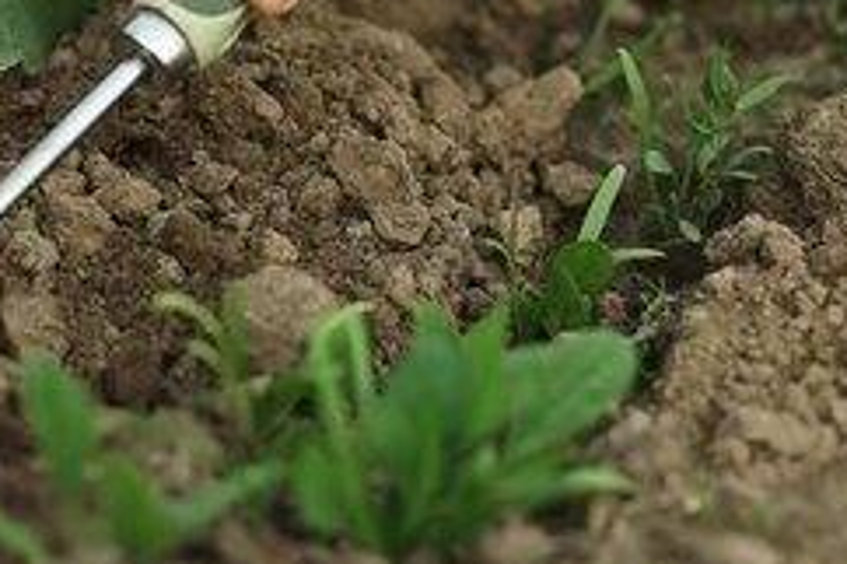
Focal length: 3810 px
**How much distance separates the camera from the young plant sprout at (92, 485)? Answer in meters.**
Approximately 1.361 meters.

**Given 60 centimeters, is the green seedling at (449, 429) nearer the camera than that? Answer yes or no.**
No.

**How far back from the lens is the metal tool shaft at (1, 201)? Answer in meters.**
Approximately 1.439 meters.

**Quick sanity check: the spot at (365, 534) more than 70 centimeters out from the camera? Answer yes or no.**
Yes.

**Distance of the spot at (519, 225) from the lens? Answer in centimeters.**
Approximately 158.8 centimeters.

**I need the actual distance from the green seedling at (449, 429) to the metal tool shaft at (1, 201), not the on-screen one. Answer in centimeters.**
Approximately 20.9 centimeters.

